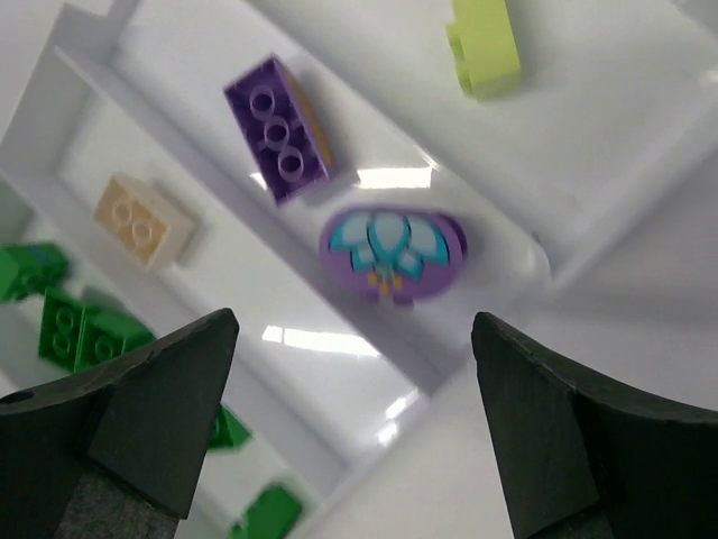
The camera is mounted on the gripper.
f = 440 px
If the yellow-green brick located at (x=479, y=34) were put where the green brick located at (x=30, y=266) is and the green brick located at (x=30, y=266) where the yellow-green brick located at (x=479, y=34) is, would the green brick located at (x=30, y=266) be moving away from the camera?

no

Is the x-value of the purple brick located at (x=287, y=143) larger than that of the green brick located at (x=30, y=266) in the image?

yes

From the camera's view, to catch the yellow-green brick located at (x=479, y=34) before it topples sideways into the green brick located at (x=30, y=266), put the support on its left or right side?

left

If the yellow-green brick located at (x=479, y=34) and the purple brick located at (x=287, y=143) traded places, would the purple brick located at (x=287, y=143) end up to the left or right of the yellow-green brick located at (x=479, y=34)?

right

